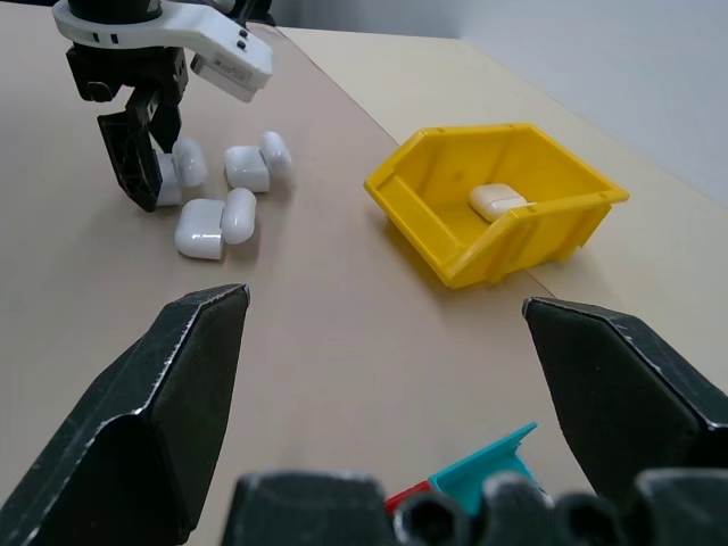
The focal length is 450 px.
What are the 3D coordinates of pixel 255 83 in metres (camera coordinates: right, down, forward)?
(-0.063, -0.118, 0.277)

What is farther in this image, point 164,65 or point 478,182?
point 478,182

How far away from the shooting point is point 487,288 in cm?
33.2

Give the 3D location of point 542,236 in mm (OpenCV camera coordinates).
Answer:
(135, -27, 326)

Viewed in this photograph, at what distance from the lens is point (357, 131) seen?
469mm

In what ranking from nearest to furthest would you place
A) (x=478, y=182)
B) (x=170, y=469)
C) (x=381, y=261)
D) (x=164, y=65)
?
1. (x=170, y=469)
2. (x=164, y=65)
3. (x=381, y=261)
4. (x=478, y=182)

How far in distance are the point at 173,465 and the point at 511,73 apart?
0.827 metres

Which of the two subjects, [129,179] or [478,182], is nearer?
[129,179]

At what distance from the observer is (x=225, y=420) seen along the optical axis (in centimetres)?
8.5

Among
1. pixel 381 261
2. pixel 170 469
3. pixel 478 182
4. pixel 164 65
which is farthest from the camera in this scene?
pixel 478 182

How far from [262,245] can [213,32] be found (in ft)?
0.437

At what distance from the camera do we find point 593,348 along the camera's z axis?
0.250ft

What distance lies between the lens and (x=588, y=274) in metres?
0.367

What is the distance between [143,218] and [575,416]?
0.297 m

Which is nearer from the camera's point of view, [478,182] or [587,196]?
[587,196]

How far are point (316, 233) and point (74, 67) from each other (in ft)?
0.586

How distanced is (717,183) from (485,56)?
0.425 m

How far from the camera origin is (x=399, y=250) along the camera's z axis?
1.119 ft

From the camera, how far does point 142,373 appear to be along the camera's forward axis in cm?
6.1

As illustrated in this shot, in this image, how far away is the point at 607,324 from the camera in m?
0.073

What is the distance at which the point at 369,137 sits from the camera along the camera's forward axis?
0.465 m

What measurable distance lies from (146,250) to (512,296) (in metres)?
0.256

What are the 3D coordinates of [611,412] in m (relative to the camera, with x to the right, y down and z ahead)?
(0.041, 0.022, 0.071)
